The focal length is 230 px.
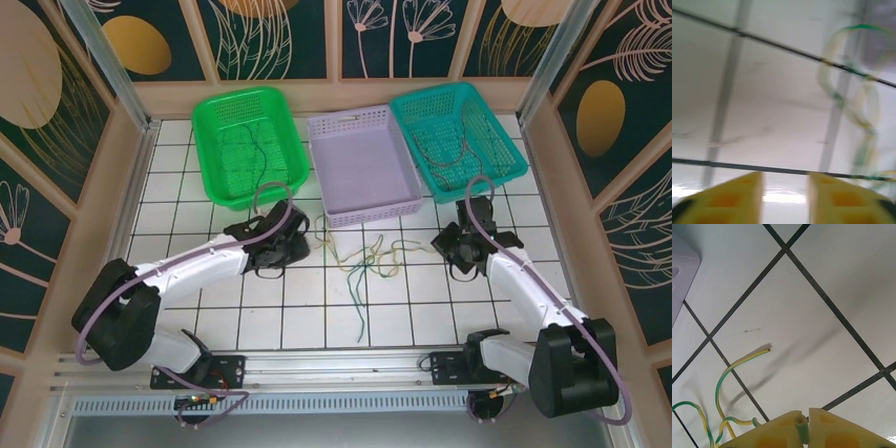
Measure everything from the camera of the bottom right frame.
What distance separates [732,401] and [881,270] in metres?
0.156

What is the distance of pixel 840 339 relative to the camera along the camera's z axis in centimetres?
14.5

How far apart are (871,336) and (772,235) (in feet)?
0.302

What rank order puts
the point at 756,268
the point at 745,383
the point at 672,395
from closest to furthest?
the point at 756,268 → the point at 745,383 → the point at 672,395

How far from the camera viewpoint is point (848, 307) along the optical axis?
0.455ft

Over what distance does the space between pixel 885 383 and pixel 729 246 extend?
14.3 cm

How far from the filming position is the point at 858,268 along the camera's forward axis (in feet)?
0.432

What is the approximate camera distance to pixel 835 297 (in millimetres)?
142

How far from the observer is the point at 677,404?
0.785 feet

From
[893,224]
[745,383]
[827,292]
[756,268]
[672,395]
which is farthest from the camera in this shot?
[672,395]

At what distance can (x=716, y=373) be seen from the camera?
0.671 ft

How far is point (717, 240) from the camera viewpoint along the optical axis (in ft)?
0.582

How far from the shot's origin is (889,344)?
0.131 metres

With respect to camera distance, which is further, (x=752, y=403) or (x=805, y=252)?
(x=752, y=403)

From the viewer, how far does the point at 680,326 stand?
0.215m

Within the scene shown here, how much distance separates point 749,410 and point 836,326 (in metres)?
0.104

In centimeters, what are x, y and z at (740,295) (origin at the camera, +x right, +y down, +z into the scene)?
(-3.2, -3.0, 17.7)

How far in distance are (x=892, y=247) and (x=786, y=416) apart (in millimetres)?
103

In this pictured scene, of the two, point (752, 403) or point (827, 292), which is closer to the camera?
point (827, 292)

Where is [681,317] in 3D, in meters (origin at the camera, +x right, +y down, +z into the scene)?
(-0.091, -0.017, 0.212)

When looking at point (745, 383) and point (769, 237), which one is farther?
point (745, 383)

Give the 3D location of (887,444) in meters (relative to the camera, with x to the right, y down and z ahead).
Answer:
(0.029, 0.030, 0.062)

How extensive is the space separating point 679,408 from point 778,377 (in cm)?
12.9
